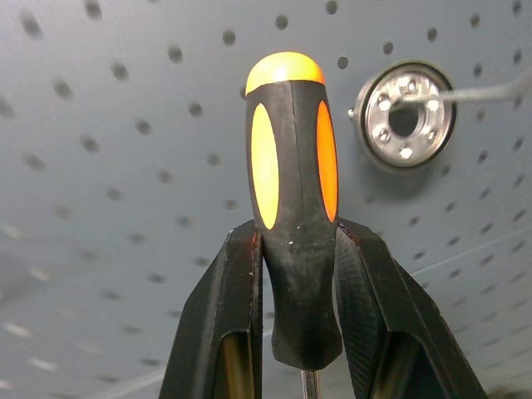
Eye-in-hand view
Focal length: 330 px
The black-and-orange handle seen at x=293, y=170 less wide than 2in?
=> yes
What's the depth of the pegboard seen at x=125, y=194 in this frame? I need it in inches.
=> The camera is 6.6in from the pegboard seen at x=125, y=194.
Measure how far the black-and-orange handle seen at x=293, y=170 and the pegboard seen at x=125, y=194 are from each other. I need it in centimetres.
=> About 11.5cm.
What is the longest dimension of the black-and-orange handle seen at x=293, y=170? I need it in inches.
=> Around 3.5in, longest side.
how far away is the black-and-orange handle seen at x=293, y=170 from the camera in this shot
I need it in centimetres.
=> 8.4cm from the camera.
